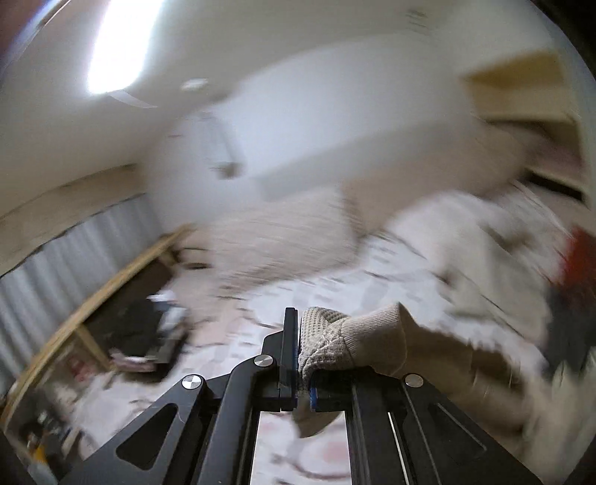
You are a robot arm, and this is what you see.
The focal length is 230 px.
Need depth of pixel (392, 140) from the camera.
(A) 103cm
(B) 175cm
A
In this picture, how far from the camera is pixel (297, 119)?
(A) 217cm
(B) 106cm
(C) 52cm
B
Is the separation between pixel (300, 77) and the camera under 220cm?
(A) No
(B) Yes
B
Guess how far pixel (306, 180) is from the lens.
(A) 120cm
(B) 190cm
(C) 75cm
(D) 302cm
A
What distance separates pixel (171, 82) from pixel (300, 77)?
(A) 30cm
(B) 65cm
B
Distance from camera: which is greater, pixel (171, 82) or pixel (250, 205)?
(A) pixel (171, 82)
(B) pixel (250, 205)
B
